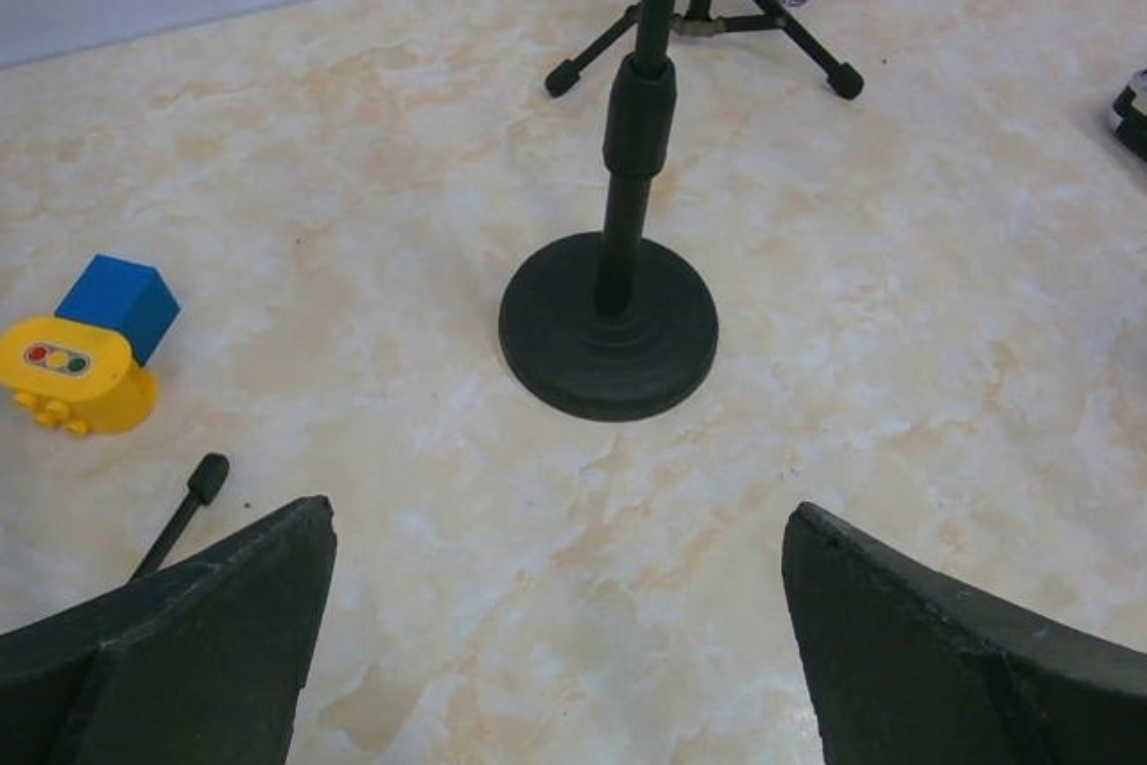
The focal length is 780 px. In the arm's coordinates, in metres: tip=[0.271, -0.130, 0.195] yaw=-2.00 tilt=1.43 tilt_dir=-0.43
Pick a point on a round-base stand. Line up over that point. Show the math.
Round-base stand: pixel (613, 368)
Where the gripper would land: (540, 720)
Error right in the image: about 0.033 m
Error up in the image: about 0.154 m
Image right, in the arm's axes = (cos(yaw), sin(yaw)) = (cos(-2.00), sin(-2.00)) = (-0.416, -0.909)
Image up, in the arm's axes = (-sin(yaw), cos(yaw)) = (0.909, -0.416)
Move = error right * image right + error up * image up = 0.033 * (-0.416, -0.909) + 0.154 * (0.909, -0.416) = (0.126, -0.094) m
Target = tip + move = (0.271, -0.130) + (0.126, -0.094) = (0.397, -0.224) m
Length of the move = sqrt(0.126^2 + (-0.094)^2) = 0.157 m
Already lined up (within 0.02 m)? 0.157 >= 0.02, so no
